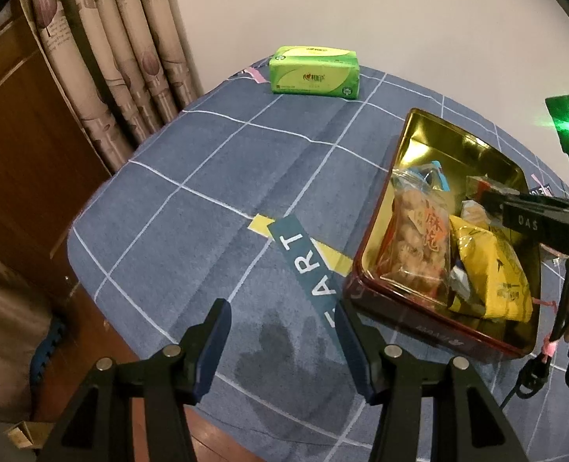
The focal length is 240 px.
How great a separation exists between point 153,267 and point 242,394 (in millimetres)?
134

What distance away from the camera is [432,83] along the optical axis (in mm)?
348

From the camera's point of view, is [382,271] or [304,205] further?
[304,205]

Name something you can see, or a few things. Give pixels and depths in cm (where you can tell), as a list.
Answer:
- curtain (102, 59)
- yellow packet (490, 279)
- counter (208, 189): 23.8 cm
- open tin (439, 138): 24.1 cm
- green tissue pack (315, 73): 29.4 cm

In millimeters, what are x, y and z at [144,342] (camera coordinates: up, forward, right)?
(-92, 160, -117)

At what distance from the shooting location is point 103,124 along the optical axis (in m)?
0.48

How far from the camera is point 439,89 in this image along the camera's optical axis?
1.135ft

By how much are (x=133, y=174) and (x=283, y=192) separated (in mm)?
201

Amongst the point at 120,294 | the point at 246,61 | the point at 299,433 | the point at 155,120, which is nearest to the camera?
the point at 299,433

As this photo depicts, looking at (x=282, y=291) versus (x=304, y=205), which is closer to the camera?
(x=282, y=291)

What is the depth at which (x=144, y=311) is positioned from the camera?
0.569ft

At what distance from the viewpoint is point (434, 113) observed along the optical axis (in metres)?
0.31

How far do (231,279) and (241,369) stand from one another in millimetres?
71

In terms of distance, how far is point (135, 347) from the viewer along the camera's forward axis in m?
0.16

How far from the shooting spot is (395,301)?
0.428ft

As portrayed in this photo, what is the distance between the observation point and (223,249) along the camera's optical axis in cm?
20.1

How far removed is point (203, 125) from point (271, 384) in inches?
12.63

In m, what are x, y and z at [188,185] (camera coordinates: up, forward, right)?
(0.050, 0.244, -0.104)
